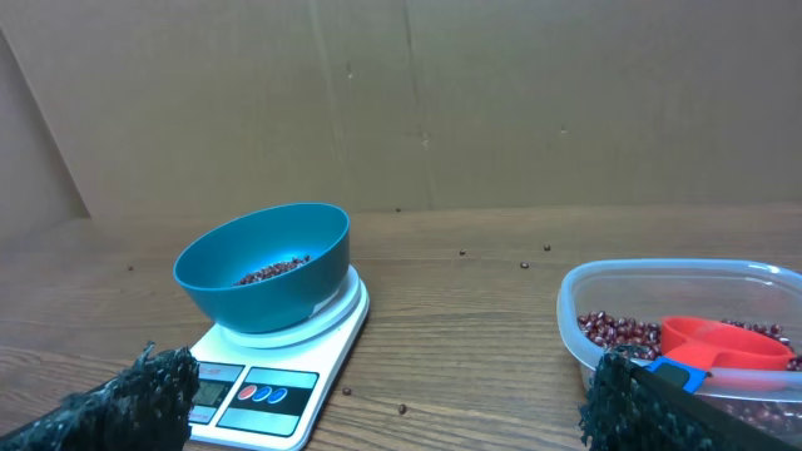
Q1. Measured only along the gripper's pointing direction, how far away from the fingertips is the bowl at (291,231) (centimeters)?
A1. 35.1 cm

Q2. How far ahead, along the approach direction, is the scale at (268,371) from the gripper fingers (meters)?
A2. 0.189 m

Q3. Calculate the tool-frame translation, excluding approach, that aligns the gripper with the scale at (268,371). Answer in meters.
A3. left by 0.111 m; down by 0.186 m

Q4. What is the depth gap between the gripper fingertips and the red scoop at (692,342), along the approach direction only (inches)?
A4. 4.6 in

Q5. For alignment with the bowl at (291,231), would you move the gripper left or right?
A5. left

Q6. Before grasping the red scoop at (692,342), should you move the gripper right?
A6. yes

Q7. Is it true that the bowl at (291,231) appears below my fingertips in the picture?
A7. no

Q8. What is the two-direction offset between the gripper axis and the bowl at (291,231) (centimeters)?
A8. left by 12.5 cm; down by 13.2 cm

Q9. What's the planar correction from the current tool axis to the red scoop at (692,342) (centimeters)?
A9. right by 17.2 cm; down by 9.1 cm

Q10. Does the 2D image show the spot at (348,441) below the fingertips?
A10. yes

